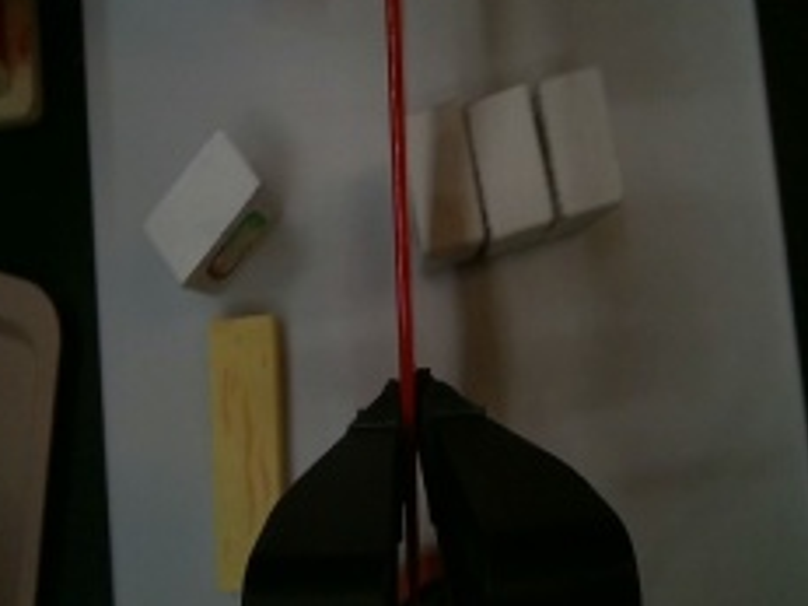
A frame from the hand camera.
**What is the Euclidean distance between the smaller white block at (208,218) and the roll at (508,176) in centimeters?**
10.3

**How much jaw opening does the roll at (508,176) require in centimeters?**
2.2

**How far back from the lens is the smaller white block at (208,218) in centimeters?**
18.9

